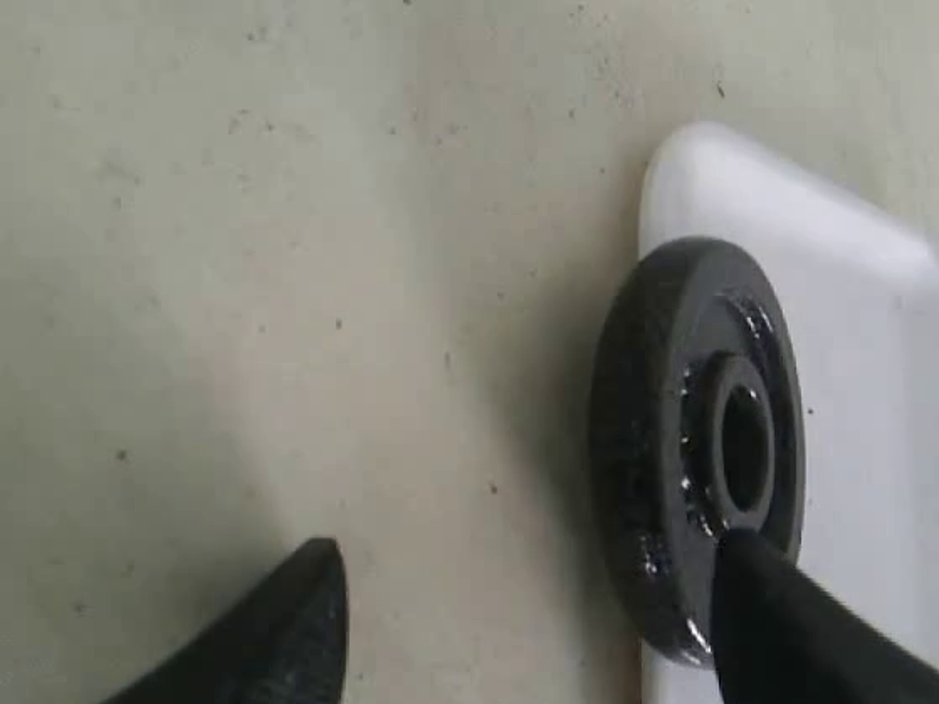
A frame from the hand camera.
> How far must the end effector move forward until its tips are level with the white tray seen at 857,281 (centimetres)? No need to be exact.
Roughly 18 centimetres.
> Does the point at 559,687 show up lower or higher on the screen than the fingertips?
Lower.
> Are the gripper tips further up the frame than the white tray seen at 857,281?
No.
